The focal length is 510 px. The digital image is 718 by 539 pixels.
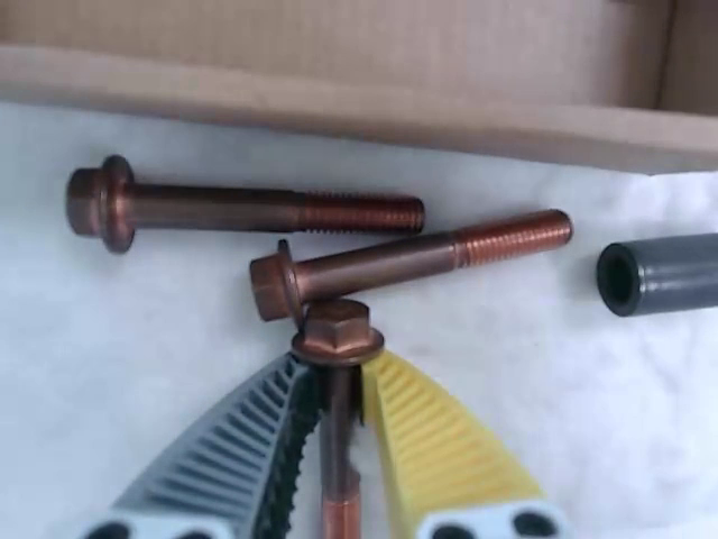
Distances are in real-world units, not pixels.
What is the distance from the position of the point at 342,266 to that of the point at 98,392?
0.074 meters

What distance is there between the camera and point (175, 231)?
13.0 centimetres

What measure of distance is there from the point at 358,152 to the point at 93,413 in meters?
0.099

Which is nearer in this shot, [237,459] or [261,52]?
[237,459]

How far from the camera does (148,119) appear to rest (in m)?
0.124

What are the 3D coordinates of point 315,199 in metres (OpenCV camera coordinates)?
(-0.008, -0.016, 0.125)

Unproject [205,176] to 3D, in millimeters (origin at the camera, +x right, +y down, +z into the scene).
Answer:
(-36, -22, 128)

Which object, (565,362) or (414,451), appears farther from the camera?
(565,362)

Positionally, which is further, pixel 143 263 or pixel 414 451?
pixel 143 263

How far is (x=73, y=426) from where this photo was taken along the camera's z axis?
0.137 meters

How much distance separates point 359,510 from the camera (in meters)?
0.133

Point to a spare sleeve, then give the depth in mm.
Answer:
(666, 275), 123 mm

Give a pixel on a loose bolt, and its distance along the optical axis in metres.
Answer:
(224,209), 0.122 metres

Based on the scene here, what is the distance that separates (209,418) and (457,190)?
8.1 centimetres

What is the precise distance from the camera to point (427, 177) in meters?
0.132

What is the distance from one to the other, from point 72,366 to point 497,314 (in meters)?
0.114

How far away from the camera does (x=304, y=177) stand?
0.129 metres

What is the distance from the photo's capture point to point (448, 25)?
129 millimetres

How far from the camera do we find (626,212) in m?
0.136
